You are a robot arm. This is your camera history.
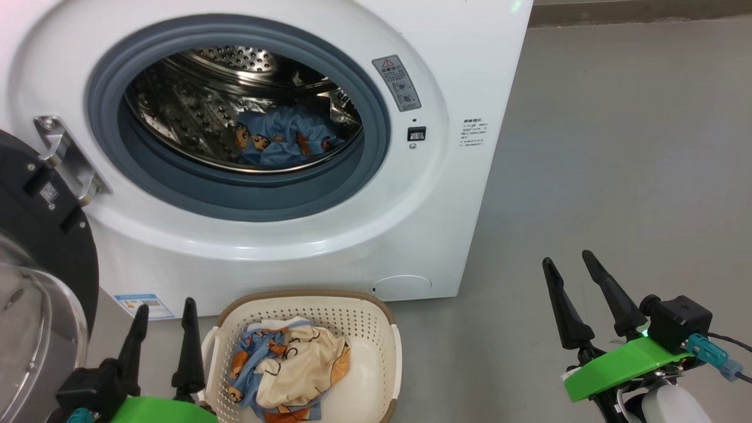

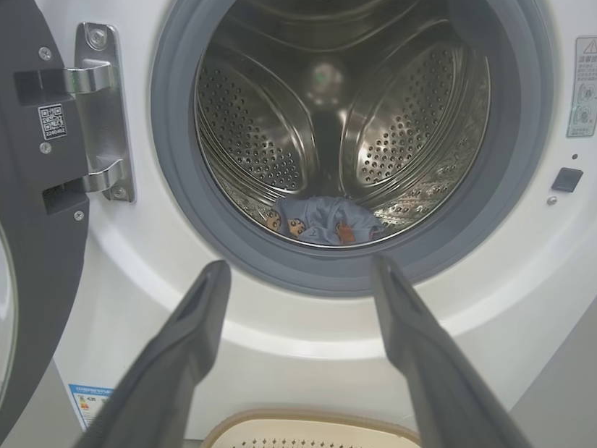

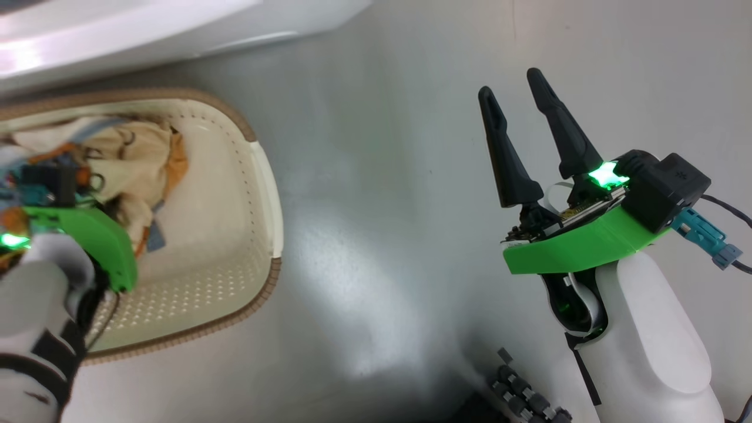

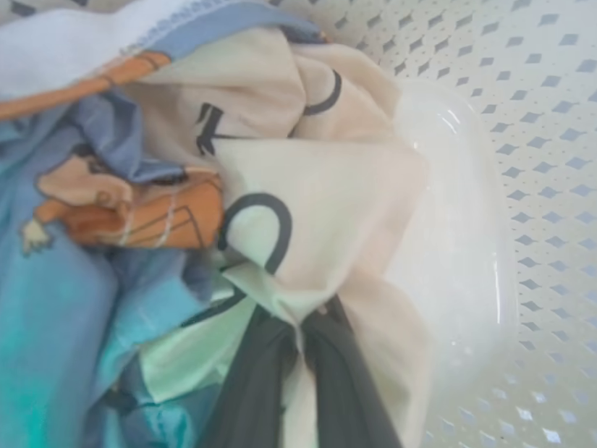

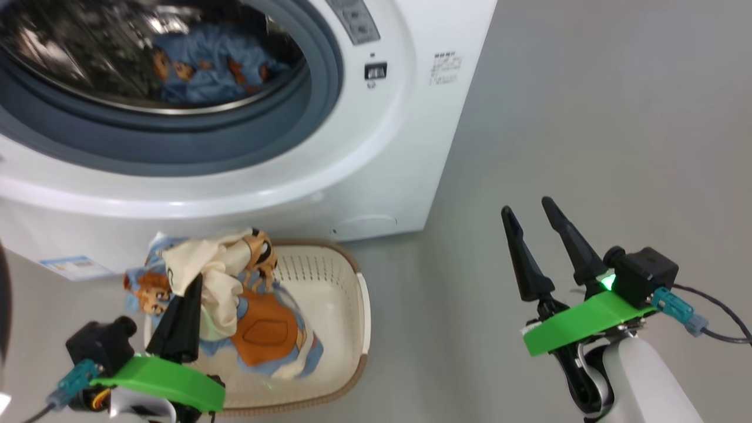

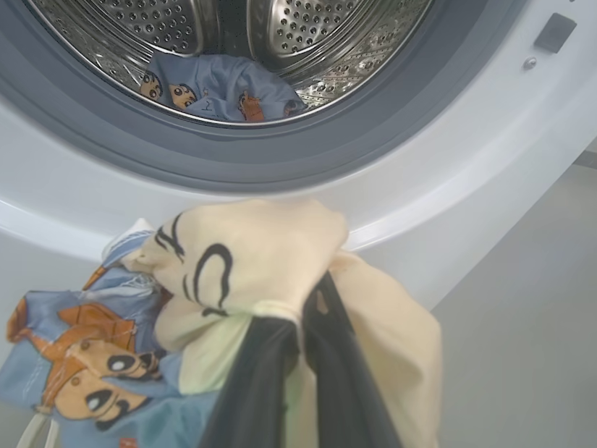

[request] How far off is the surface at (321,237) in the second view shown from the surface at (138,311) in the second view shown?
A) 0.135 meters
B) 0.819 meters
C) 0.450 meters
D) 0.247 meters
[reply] D)
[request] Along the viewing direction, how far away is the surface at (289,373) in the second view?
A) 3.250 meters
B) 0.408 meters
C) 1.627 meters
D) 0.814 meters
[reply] B)
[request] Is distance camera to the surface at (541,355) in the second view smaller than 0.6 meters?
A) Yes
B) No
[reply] A)
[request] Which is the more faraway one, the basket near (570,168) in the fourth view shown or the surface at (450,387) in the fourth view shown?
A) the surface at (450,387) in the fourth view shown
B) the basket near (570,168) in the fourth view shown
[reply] A)
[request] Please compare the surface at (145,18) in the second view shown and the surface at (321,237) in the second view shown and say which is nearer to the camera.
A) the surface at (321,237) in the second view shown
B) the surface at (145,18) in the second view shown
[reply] B)
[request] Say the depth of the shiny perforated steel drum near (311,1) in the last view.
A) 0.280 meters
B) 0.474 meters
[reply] B)
